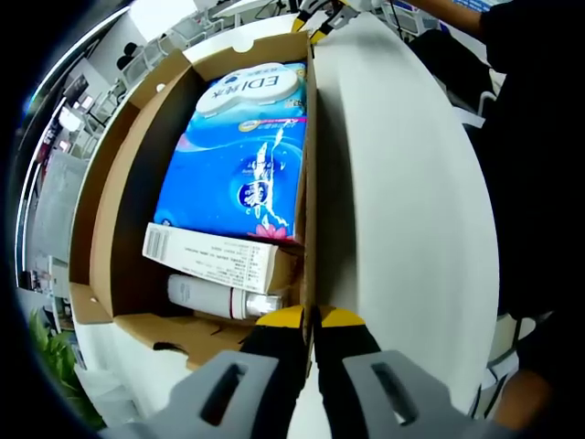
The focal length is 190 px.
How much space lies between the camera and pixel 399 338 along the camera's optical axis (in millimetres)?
133

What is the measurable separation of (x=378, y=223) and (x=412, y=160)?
8.1 centimetres

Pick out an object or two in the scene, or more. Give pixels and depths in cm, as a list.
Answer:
- carton [212,255]: 10.7 cm
- white bottle [219,297]: 13.5 cm

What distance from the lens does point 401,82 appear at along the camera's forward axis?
20.4cm

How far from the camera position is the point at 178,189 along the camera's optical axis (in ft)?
0.436

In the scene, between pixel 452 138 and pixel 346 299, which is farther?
pixel 452 138

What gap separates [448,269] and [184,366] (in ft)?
1.010

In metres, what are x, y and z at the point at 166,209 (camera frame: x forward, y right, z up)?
(0.132, -0.117, 0.010)

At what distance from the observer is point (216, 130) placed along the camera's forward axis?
0.143 metres

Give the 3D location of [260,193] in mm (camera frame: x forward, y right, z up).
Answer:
(119, -28, 18)

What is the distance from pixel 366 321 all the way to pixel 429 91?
0.314 m

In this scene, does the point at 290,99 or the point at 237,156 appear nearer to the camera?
the point at 237,156

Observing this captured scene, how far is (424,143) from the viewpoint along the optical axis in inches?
6.89

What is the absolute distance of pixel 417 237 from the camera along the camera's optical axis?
154 mm

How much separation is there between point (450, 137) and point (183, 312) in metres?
0.363

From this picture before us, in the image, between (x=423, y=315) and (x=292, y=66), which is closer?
(x=423, y=315)

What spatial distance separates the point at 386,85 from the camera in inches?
8.06

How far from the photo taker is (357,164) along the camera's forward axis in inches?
7.05
